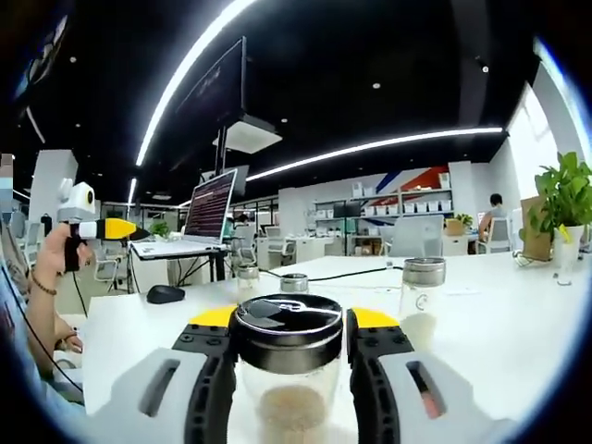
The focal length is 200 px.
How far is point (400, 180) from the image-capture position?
14.549 ft

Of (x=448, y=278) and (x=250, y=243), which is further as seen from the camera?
(x=250, y=243)

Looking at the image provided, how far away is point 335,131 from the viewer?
328.6 cm

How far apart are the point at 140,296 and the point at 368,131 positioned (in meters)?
3.835

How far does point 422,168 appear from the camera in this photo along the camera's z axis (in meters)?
4.071

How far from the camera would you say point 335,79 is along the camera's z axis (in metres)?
1.917

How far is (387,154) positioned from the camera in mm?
4255

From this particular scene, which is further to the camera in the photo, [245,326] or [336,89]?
[336,89]

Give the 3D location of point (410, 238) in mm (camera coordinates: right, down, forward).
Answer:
(897, 127, 1324)

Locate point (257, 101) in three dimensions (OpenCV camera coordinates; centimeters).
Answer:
(-51.8, -169.4, 233.7)

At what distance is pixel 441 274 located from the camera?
16.0 cm

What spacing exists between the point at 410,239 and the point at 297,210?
411.7cm

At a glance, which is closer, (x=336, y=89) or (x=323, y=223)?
(x=336, y=89)

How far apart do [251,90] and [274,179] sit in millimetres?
3391

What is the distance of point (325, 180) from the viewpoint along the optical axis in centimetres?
553.5

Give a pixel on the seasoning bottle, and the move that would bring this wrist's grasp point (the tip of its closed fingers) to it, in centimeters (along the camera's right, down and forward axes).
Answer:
[289, 370], offset (-1.4, 1.1, -5.9)

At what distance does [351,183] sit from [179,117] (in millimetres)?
4911

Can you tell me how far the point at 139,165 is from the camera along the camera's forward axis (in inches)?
135.22
